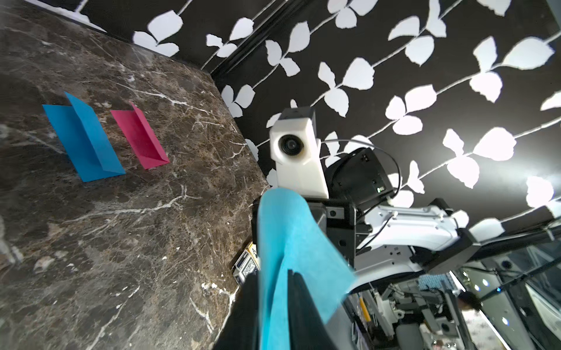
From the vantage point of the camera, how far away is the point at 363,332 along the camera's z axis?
926 millimetres

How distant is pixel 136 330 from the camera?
0.838 ft

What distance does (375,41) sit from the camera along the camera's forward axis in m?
0.661

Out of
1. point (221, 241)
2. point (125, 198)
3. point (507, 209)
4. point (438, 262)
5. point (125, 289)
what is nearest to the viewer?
point (125, 289)

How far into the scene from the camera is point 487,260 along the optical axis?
2.207 feet

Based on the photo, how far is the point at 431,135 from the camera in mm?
664

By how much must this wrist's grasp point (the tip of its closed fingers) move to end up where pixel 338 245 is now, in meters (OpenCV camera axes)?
(0.056, 0.013, 0.080)

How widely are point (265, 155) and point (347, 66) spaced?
0.448 metres

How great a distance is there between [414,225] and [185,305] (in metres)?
0.385

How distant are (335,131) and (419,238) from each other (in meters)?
0.502

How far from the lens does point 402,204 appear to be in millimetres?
734

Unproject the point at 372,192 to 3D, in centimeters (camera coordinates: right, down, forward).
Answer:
(11.2, 2.5, 22.5)

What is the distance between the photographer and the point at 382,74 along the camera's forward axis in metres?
0.673

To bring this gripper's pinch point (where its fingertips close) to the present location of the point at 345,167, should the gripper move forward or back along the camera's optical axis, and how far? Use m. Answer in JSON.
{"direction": "forward", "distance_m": 0.137}

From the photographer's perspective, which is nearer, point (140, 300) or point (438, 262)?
point (140, 300)

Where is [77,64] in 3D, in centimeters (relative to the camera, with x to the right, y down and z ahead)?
(-35.0, -17.5, 34.6)

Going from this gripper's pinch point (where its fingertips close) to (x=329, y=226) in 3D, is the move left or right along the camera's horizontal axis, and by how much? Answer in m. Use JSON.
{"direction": "right", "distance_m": 0.049}

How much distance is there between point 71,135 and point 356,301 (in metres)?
1.216

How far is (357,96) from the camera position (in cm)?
71.0

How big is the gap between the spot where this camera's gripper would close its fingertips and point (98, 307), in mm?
276

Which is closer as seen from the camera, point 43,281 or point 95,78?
point 43,281

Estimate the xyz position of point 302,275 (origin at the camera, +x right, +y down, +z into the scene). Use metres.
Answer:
(0.013, 0.049, 0.097)

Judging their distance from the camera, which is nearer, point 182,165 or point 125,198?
point 125,198

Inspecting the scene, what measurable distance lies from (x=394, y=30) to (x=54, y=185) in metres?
0.894

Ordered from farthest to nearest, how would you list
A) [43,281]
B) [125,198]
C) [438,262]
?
[438,262] > [125,198] > [43,281]

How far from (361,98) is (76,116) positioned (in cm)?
75.5

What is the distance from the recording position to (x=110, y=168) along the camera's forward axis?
301mm
